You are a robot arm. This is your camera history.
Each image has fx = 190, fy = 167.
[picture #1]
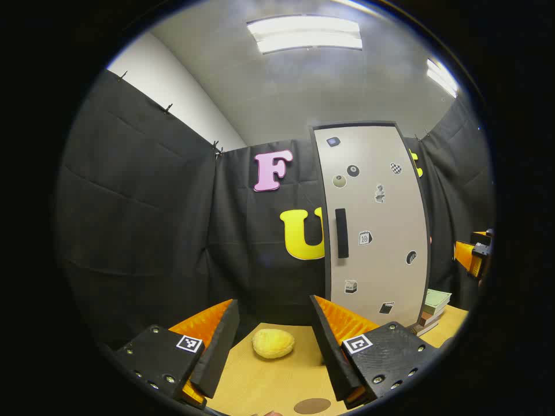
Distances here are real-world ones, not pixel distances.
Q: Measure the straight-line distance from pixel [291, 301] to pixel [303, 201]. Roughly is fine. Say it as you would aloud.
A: Twenty-seven inches
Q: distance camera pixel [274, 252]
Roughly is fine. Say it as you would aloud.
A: Forty-one inches
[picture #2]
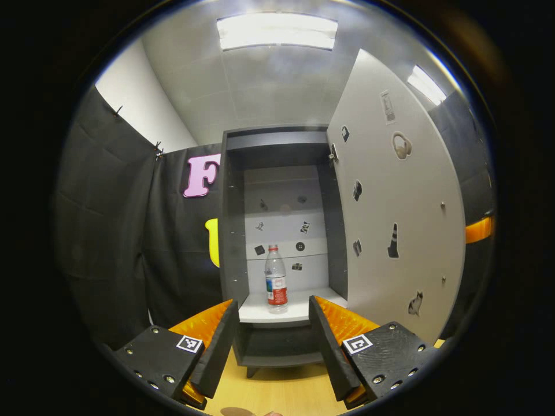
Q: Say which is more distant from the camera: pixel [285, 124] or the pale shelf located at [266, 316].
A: Pixel [285, 124]
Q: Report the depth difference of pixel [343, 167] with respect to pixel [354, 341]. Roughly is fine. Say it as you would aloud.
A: Sixteen inches
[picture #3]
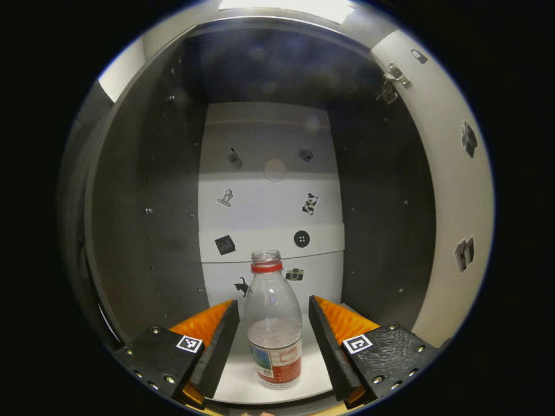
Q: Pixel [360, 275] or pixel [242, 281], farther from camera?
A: Pixel [242, 281]
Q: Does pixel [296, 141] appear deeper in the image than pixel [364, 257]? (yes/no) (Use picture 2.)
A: Yes
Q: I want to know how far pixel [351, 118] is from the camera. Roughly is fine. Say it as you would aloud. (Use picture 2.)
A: Fifteen inches
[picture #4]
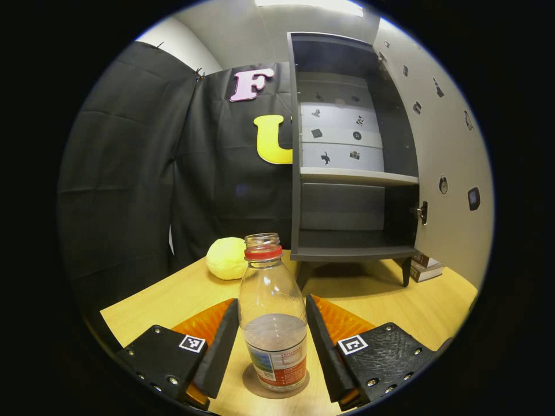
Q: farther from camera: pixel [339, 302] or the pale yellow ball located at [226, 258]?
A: The pale yellow ball located at [226, 258]
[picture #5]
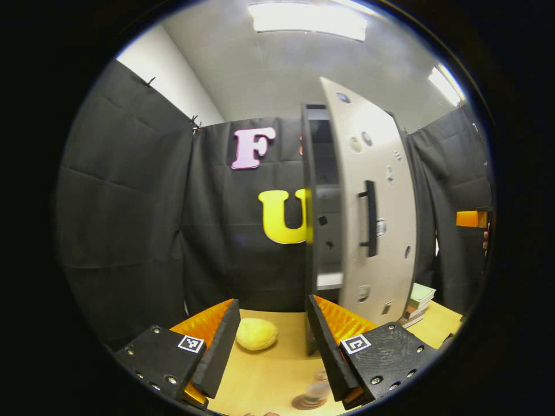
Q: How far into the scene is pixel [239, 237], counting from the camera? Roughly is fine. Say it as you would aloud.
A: Thirty-nine inches
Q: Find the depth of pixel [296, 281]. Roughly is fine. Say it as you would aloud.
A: Thirty-six inches
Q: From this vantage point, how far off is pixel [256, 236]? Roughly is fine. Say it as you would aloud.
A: Thirty-eight inches
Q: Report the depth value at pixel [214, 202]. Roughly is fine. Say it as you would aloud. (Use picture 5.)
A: Forty-two inches
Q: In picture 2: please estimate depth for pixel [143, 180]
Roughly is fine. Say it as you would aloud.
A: Forty-four inches
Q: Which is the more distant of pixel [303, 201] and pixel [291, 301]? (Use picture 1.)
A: Pixel [303, 201]
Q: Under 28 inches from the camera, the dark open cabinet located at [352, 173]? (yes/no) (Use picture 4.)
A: Yes
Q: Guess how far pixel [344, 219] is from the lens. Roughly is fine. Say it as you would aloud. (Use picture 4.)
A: Twenty-eight inches
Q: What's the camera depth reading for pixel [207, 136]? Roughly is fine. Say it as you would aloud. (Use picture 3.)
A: Fifteen inches
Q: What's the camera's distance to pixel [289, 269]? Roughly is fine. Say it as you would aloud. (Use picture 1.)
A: Thirty-nine inches
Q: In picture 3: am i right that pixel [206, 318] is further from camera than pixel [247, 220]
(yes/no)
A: No
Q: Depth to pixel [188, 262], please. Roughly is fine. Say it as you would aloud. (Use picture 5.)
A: Thirty-nine inches
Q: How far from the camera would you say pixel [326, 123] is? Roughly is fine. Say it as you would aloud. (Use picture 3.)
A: Seventeen inches
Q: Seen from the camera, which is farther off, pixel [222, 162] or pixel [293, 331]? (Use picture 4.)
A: Pixel [222, 162]
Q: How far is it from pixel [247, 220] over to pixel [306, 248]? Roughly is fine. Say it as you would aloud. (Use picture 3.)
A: Six inches
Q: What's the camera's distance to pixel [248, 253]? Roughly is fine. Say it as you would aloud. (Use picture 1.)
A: Forty-three inches
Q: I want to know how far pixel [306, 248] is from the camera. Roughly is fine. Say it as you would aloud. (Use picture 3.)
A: Sixteen inches
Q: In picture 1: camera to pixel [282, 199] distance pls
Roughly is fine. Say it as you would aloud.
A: Forty-five inches
